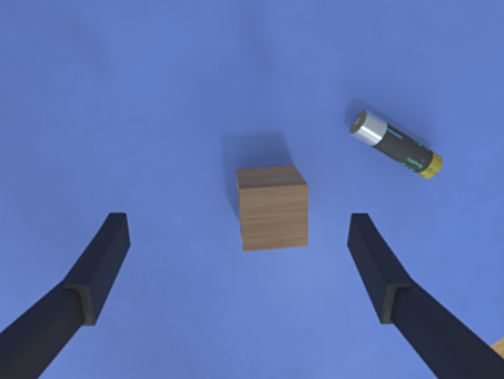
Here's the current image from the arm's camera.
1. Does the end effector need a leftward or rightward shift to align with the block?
Right.
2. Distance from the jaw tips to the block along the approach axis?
2.0 inches.
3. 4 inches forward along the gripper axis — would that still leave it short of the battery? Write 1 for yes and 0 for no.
0
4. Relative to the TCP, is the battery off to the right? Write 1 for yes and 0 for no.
1
